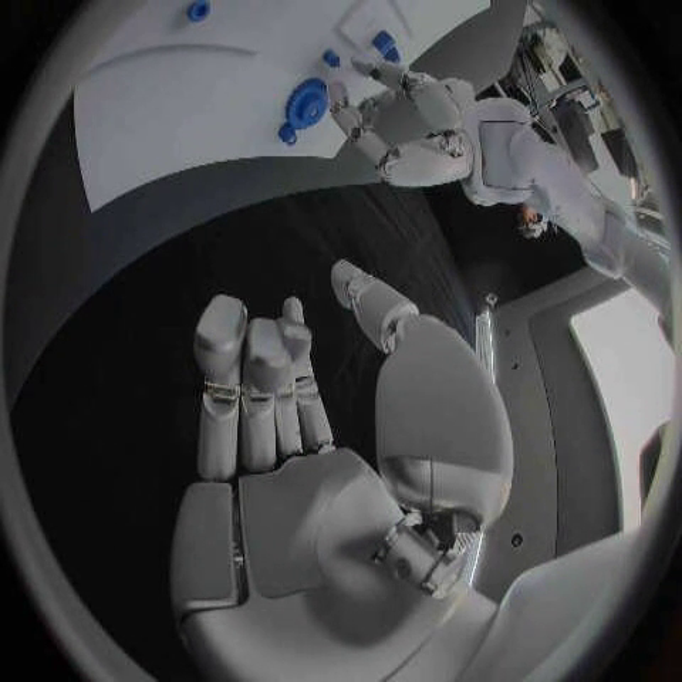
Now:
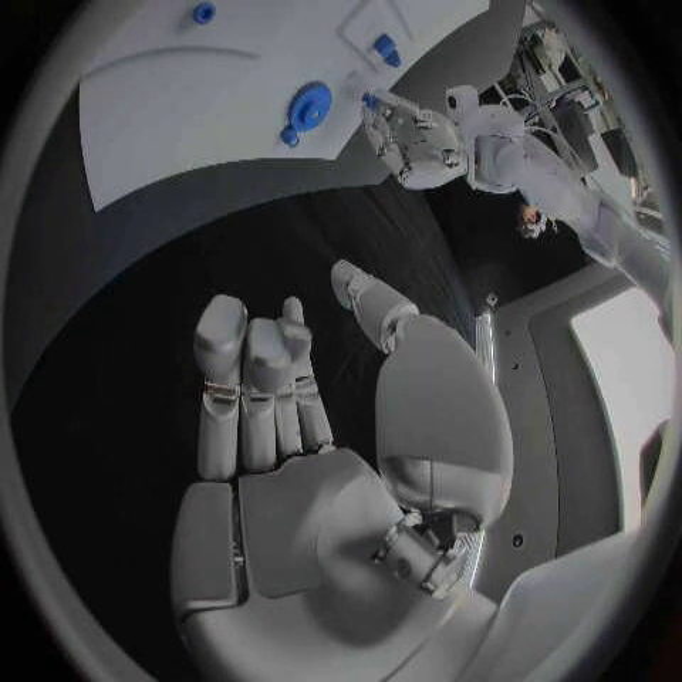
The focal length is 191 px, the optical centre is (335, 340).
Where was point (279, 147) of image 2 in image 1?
[277, 144]
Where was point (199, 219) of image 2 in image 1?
[198, 218]
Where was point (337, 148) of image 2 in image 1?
[335, 146]
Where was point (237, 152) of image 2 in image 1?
[236, 151]
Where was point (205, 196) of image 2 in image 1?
[203, 195]
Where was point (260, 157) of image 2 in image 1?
[259, 155]
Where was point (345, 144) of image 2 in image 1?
[344, 142]
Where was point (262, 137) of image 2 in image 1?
[259, 134]
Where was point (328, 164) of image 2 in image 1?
[327, 162]
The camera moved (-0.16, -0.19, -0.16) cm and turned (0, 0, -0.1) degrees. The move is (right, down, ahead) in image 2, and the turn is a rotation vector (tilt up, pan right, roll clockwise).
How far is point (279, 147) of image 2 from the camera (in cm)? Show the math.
Same point in image 1: (277, 144)
Lens distortion: too large to triangulate
Depth by eye ≈ 20.6 cm
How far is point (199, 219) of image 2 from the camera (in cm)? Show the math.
Same point in image 1: (198, 218)
Lens distortion: too large to triangulate
Depth by eye ≈ 20.9 cm
